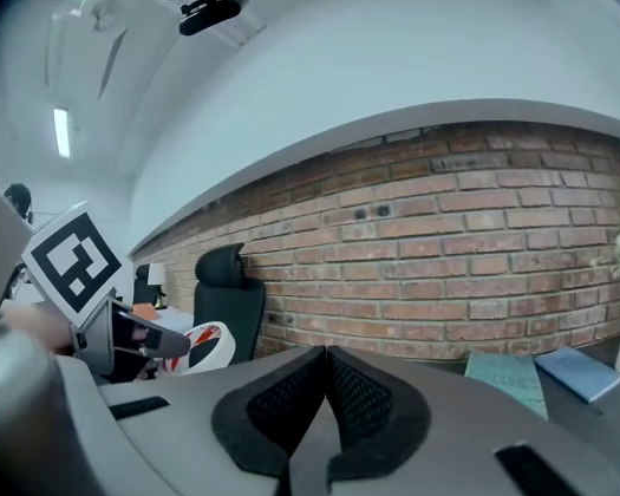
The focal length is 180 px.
ok so point x=390, y=353 and point x=480, y=356, which one is further away from the camera in this shot
Point x=390, y=353
Given point x=189, y=240 and point x=298, y=325, return the one farther from the camera.
Point x=189, y=240
Give the depth of point x=311, y=268 relative to the camera.
606 mm
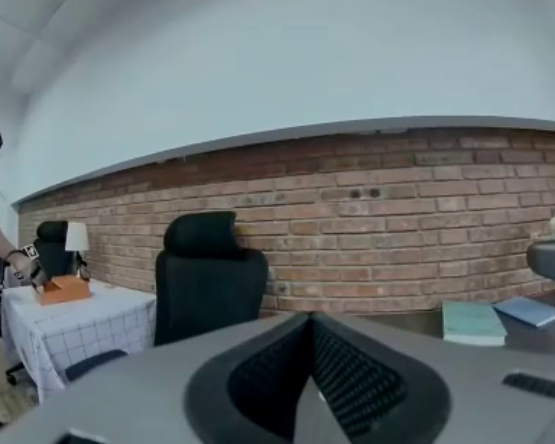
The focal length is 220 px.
ok so the chair at x=210, y=275 and the brick wall at x=421, y=217, which one is further away from the camera in this shot
The chair
Give the depth of point x=460, y=220 relative to the camera.
617 mm
